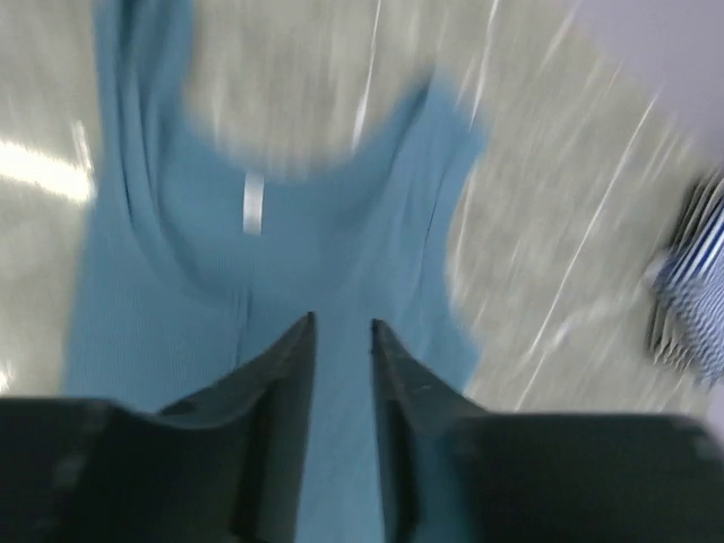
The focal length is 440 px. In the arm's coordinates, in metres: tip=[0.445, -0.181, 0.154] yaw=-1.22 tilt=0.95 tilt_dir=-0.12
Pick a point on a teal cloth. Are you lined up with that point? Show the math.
Teal cloth: at (184, 294)
Spot straight below the gripper: (229, 289)
Offset right in the image ≈ -0.025 m
Offset up in the image ≈ -0.001 m
Image right, in the arm's axes = (cos(yaw), sin(yaw)) = (cos(-1.22), sin(-1.22)) = (0.344, -0.939)
Image up, in the arm's axes = (-sin(yaw), cos(yaw)) = (0.939, 0.344)
Move = offset right × image right + offset up × image up = -0.025 × (0.344, -0.939) + (-0.001) × (0.939, 0.344) = (-0.010, 0.023) m
New position = tip + move = (0.445, -0.181) + (-0.010, 0.023) = (0.435, -0.158) m
Distance to move = √((-0.010)² + 0.023²) = 0.025 m
Lined up (within 0.02 m)? 0.025 ≥ 0.02, so no
